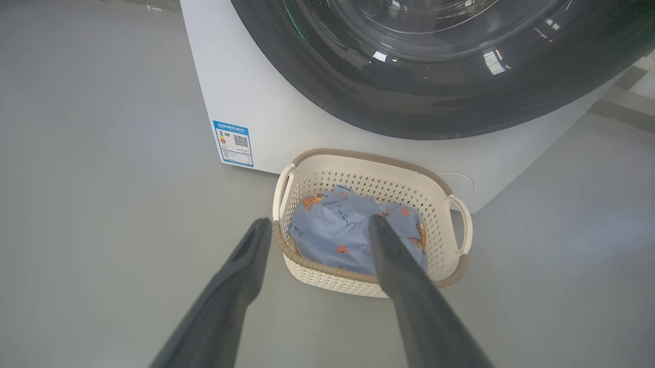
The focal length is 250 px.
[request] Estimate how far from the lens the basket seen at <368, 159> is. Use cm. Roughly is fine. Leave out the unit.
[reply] 45
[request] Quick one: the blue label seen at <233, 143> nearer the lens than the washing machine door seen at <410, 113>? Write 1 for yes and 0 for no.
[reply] 0
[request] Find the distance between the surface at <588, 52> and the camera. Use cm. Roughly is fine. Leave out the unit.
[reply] 25
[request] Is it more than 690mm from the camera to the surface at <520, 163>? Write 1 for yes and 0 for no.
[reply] 0
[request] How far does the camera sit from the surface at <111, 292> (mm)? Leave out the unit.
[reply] 371
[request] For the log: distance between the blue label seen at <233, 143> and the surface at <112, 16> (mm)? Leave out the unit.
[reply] 936
